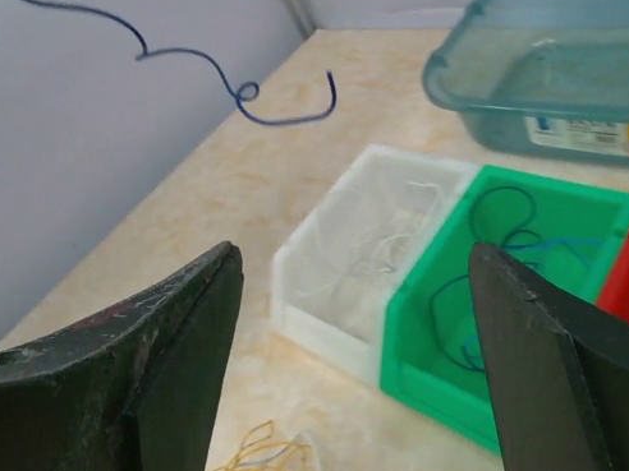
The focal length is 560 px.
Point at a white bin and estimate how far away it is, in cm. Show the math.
Location: (347, 255)
Edge pixels: (312, 352), (404, 151)
Size in pixels = sqrt((404 - 312)^2 + (352 - 151)^2) = 221 px
Real size: about 18.3 cm
Distance = focal length * real size / size in pixels = 560 * 18.3 / 221 = 46.4 cm
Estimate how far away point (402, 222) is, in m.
0.531
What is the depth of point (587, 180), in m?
0.490
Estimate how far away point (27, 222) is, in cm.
68.7
